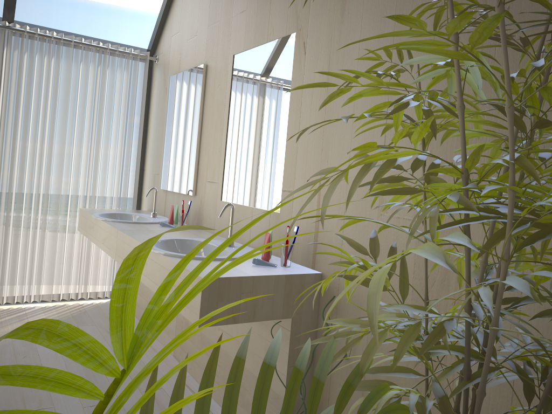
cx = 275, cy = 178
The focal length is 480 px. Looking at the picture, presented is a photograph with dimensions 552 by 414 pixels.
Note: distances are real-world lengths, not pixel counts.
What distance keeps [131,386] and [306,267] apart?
1775 millimetres

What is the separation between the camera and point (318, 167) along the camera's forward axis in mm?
2037

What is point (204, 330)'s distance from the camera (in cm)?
257

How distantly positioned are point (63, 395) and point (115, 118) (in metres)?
2.25

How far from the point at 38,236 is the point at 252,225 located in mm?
3916

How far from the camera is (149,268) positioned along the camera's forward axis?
7.17 ft

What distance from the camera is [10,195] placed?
353 centimetres

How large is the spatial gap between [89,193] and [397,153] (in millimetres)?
3636

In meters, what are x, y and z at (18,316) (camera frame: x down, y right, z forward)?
(0.98, -1.84, 3.40)

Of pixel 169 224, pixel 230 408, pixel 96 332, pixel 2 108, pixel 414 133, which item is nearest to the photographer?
pixel 230 408

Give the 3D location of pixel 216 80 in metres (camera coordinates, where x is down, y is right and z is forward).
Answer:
(-0.61, -0.37, 2.99)

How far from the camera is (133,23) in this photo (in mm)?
13510

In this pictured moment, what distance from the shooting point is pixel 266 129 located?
7.99 feet

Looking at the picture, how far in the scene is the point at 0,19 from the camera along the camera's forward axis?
3561 millimetres

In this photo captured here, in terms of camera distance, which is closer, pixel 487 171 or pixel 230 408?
pixel 230 408

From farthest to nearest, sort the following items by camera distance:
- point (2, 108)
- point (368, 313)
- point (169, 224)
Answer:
1. point (2, 108)
2. point (169, 224)
3. point (368, 313)

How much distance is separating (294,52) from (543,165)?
132 cm

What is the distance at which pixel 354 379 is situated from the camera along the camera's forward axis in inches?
23.1

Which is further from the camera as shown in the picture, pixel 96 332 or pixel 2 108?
pixel 2 108

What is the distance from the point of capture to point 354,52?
1.89m

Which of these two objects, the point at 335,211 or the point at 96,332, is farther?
the point at 96,332

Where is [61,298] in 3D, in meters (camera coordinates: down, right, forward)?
(0.95, -1.70, 3.77)

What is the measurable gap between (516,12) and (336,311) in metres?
1.21
